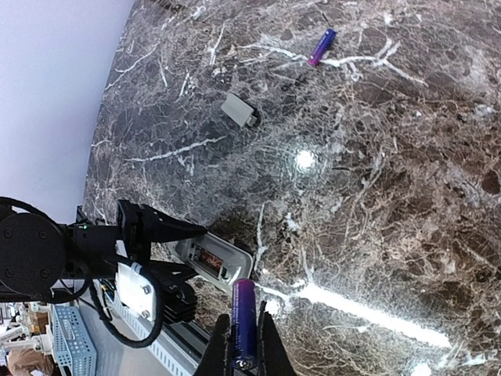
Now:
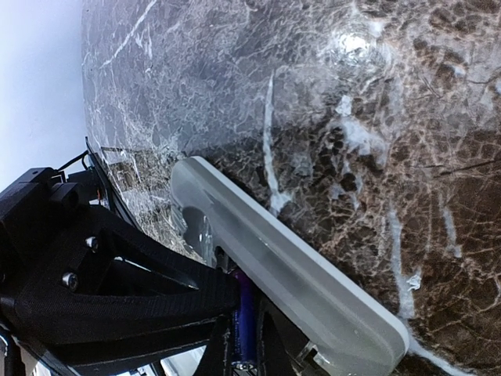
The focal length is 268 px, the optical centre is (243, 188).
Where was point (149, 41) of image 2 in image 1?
[192, 165]
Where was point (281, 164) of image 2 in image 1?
[264, 235]
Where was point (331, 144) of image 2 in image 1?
[283, 228]
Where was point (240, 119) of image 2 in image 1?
[248, 217]
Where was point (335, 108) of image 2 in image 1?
[285, 216]
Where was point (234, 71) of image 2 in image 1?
[247, 198]
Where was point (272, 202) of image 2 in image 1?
[258, 250]
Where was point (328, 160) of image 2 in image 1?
[282, 233]
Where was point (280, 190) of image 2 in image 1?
[263, 245]
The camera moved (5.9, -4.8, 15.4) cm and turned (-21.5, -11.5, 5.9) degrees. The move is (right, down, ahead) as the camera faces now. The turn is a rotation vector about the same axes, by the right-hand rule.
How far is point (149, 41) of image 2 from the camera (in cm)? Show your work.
Same point in image 1: (192, 165)
Lens distortion: too large to triangulate
Depth ≈ 16.6 cm
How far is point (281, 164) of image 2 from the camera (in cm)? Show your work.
Same point in image 1: (264, 235)
Lens distortion: small
Corrected for the turn = (264, 235) rotated by (21.5, 11.5, -5.9) degrees = (320, 127)
Parallax in x = 320 − 281 = 39 px
Pixels from centre = 320 − 243 = 77 px
Depth = (focal length × move right − pixels from centre × move ahead) ÷ parallax = (268 × 5.9 − 77 × 15.4) ÷ 39 = (1581.2 − 1185.8) ÷ 39 = 395.4 ÷ 39 = 10.1 cm
